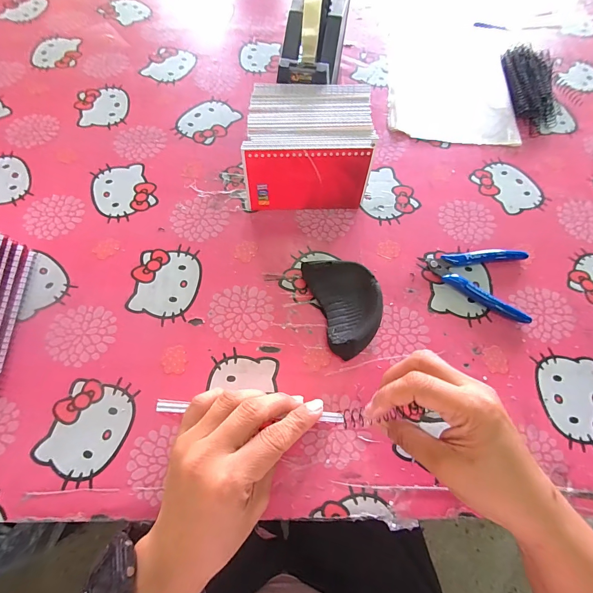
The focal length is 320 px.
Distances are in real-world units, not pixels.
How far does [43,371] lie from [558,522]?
0.410 m

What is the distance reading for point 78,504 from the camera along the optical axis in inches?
10.32

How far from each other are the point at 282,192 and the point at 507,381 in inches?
12.04

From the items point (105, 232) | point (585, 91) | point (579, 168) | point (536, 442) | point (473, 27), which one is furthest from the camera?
point (473, 27)

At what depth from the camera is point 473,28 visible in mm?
549

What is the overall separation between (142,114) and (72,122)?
0.309 ft

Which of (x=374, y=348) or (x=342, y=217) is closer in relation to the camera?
(x=374, y=348)

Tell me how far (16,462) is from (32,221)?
10.10 inches

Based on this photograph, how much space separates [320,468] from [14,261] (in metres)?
0.366

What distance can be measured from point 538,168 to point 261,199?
37.0 centimetres

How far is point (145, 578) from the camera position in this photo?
0.186 meters

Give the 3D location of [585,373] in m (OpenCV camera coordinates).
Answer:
(0.285, 0.076, 0.321)

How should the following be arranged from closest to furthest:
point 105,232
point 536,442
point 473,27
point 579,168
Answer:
1. point 536,442
2. point 105,232
3. point 579,168
4. point 473,27

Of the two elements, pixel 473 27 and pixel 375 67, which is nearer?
pixel 375 67

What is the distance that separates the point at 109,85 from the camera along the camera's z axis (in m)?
0.460

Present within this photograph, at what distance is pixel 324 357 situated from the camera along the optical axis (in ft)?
1.048

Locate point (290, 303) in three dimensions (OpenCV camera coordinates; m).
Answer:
(-0.007, 0.008, 0.340)

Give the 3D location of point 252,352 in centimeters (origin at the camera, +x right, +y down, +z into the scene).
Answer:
(-4.5, 5.6, 31.9)

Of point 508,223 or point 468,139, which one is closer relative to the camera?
point 508,223

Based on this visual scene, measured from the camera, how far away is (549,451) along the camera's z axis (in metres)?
0.293

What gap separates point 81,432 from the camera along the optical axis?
0.933 ft

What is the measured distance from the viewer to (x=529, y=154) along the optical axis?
0.436 m

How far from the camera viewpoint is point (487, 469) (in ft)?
0.608
